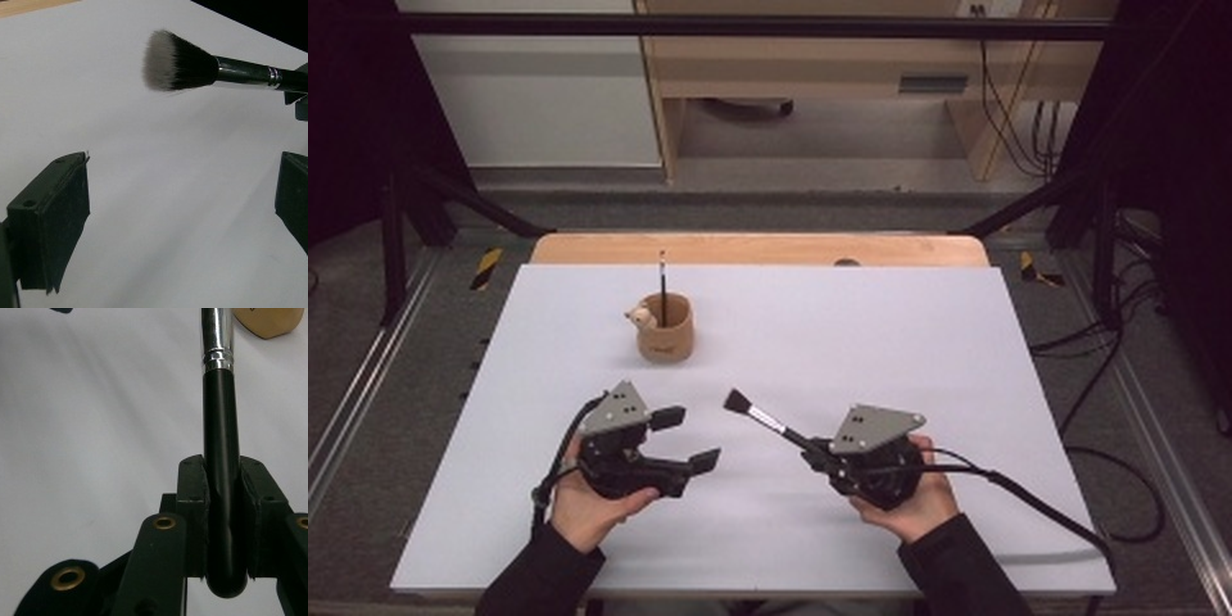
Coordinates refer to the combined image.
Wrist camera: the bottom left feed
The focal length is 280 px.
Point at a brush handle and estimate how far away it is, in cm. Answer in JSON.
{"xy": [221, 454], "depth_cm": 8.3}
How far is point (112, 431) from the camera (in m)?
0.22
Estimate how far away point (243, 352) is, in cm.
30.0
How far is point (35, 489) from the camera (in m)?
0.19
